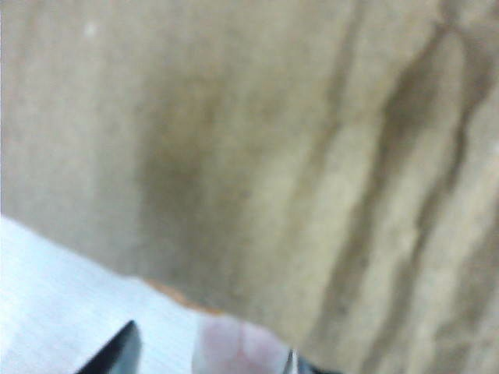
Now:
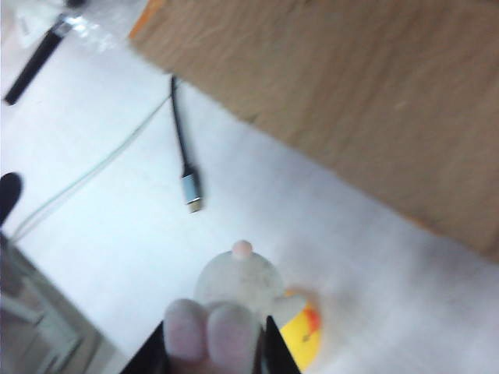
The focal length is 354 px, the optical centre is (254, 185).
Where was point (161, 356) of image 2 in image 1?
on the gripper
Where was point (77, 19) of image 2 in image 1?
out of view
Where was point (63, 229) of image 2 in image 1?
out of view
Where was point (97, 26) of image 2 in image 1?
out of view
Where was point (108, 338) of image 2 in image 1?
out of view
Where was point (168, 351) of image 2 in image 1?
on the gripper
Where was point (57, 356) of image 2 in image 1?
out of view
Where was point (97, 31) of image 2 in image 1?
out of view
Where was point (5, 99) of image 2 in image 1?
out of view
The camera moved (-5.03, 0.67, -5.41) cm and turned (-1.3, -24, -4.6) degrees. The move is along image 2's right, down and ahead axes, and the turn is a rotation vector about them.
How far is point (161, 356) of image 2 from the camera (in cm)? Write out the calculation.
In image 1: it moves with the camera, so can't triangulate
Depth ≈ 8.1 cm
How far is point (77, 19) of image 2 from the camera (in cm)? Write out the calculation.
In image 1: out of view, so can't triangulate
Depth ≈ 38.8 cm
